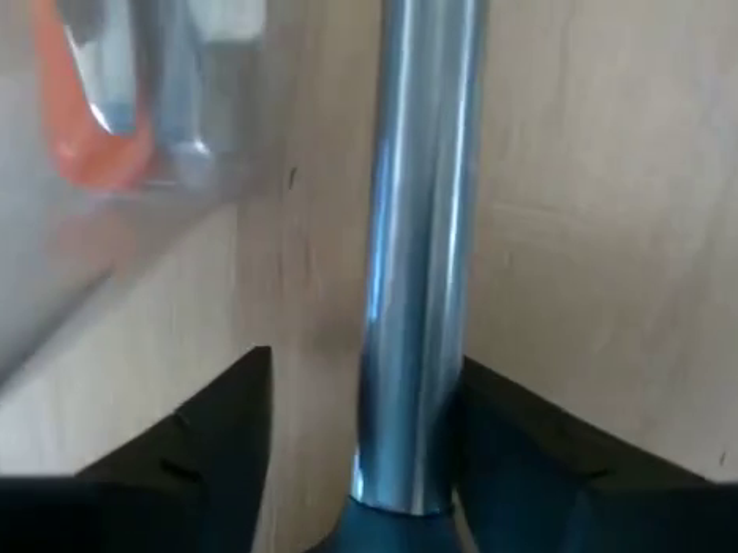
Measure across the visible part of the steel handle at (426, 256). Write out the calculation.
True span ≈ 1.5 cm
Edge pixels: (370, 253), (464, 259)
Span in the image = √((464 - 370)² + (259 - 253)²) = 94 px
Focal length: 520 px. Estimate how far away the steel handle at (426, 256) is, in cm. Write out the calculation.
Distance from the camera = focal length × true span / span in the image = 520 × 1.5 / 94 = 8.3 cm
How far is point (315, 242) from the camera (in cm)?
10.5
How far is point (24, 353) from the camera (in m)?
0.128
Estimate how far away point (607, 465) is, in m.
0.061
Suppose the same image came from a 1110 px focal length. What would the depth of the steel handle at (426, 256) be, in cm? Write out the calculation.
Distance from the camera = focal length × true span / span in the image = 1110 × 1.5 / 94 = 17.7 cm
